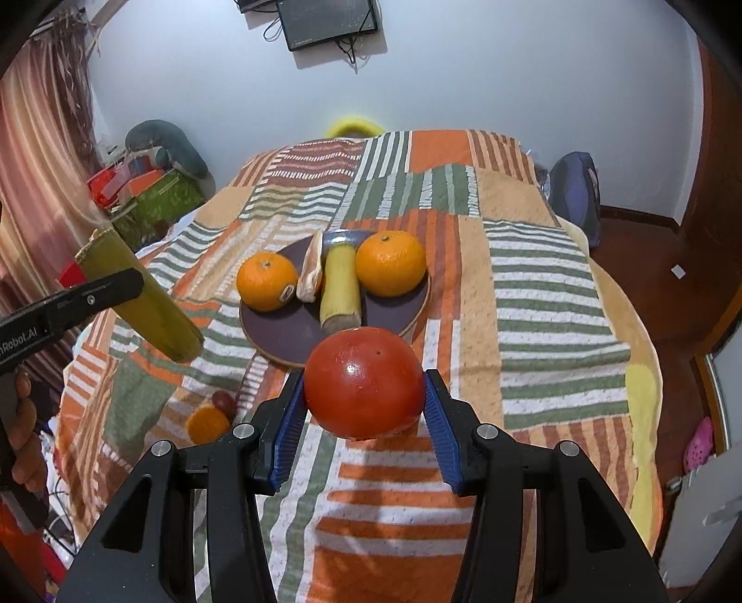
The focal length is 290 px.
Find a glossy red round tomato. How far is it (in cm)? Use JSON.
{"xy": [364, 383], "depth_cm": 9.6}
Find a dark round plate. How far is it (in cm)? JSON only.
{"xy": [288, 334], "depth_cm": 26.4}
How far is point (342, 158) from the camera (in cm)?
53.0
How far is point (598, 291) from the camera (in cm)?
23.5
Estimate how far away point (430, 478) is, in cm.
16.4
